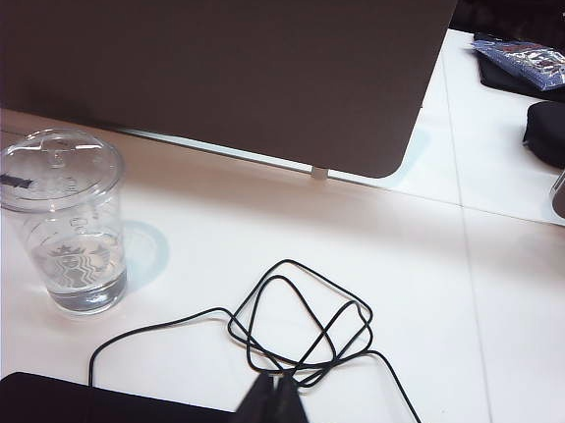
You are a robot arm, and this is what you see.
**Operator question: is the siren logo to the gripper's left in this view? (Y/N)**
Y.

